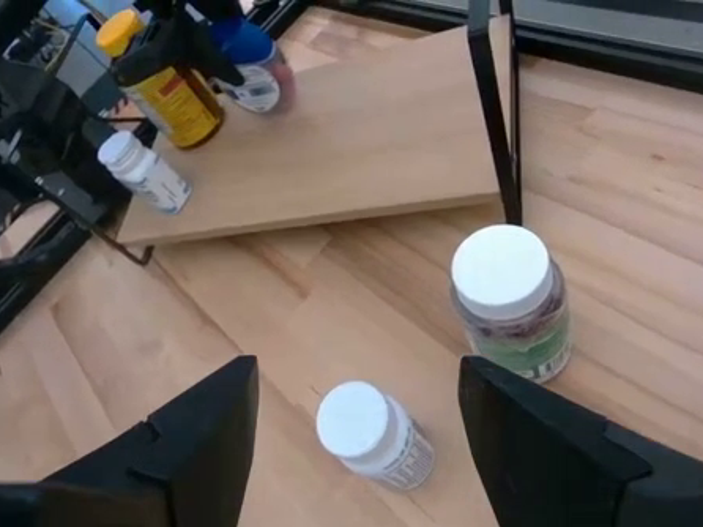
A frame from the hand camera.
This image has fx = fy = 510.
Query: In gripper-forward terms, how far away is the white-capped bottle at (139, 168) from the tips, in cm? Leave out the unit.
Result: 39.4
